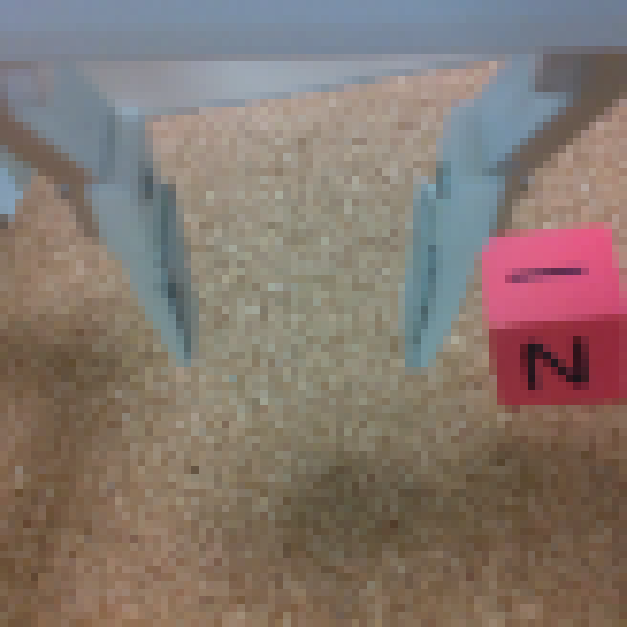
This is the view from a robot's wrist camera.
Question: For this image, determine the depth of the pink block at <554, 317>.
Answer: 0.207 metres

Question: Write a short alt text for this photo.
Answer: An open robot gripper above a speckled tan surface, with a pink lettered block off to the right.

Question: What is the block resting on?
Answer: A speckled tan surface

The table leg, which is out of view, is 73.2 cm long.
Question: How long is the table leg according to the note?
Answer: 73.2 cm

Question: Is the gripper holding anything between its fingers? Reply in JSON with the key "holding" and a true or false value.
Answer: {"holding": false}

